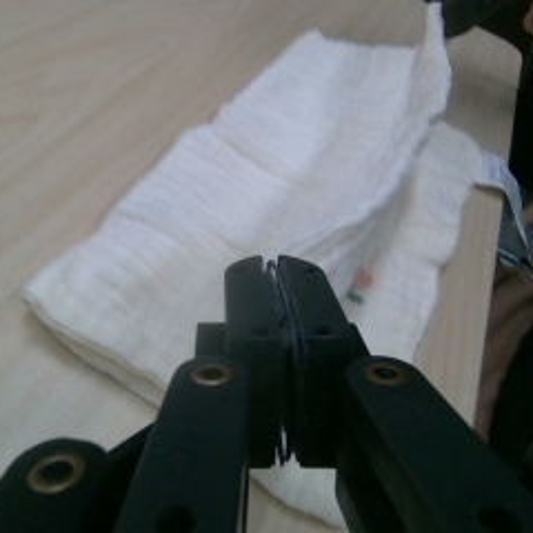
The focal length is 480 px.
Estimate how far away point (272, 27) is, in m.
0.36
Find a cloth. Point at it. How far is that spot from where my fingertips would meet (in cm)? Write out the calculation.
Where the fingertips would meet: at (265, 298), depth ≈ 11.4 cm
Cloth: at (323, 176), depth ≈ 25.6 cm
Ahead = object depth - fingertip depth = 25.6 - 11.4 = 14.2 cm
Right of the fingertips ≈ 4.3 cm
Down from the fingertips ≈ -5.5 cm
Straight-line distance = √(ahead² + right² + down²) = √(14.2² + 4.3² + (-5.5)²) = 15.8 cm
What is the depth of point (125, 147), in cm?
23.9
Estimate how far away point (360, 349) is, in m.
0.08
